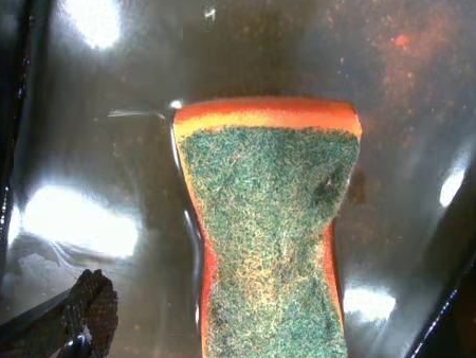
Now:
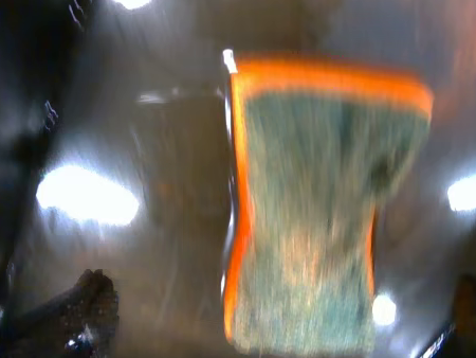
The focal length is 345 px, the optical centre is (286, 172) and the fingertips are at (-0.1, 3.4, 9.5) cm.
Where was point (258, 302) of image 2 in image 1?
[228, 329]
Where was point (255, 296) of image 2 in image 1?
[224, 323]
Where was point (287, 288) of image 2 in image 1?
[251, 314]
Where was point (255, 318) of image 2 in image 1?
[227, 345]
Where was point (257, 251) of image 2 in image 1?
[220, 279]
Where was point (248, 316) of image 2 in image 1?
[219, 343]
